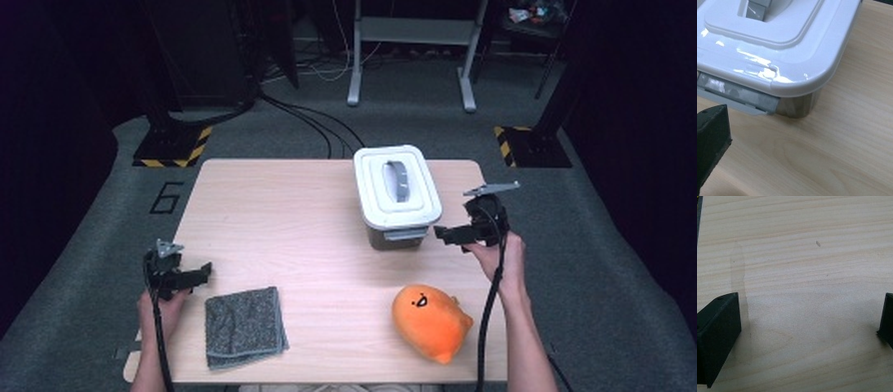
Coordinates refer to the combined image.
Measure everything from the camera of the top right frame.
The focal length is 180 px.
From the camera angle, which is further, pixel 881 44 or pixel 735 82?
pixel 881 44

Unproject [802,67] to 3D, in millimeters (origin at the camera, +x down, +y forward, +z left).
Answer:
(-24, 137, -6)

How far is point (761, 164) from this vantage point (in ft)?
0.762

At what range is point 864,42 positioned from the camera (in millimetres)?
315

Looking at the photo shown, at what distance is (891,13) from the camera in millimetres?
343

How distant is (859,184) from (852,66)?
0.177 meters

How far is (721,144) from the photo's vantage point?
0.263 ft

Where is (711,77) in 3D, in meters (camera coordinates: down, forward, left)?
(-0.018, 0.158, 0.074)

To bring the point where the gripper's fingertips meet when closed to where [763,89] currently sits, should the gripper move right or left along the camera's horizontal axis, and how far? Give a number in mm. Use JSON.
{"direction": "left", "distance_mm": 36}

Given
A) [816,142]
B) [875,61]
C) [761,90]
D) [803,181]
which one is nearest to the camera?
[761,90]

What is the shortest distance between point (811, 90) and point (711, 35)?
10.7 cm

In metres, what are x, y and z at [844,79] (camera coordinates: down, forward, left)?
(-0.029, 0.282, -0.079)

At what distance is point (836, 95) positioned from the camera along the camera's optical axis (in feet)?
0.887

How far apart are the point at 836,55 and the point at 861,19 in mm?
255

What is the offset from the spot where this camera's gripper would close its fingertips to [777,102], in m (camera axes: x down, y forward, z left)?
(-0.003, 0.037, 0.026)

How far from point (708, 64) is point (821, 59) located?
9.2 centimetres

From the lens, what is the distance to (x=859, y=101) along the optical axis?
10.32 inches

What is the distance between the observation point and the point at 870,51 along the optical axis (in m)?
0.303

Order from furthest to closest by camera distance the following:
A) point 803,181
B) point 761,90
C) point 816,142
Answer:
point 816,142 > point 803,181 > point 761,90

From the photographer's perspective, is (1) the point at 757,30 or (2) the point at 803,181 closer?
(1) the point at 757,30

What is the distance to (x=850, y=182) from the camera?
214 millimetres

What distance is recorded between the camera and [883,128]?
241mm

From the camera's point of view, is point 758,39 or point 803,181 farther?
point 803,181

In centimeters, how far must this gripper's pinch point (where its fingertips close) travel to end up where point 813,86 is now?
2.7

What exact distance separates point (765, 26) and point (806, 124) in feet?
0.475

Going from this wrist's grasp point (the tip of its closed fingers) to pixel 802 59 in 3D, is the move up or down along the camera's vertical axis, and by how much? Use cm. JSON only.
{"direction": "up", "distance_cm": 3.7}

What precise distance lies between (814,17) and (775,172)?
186mm
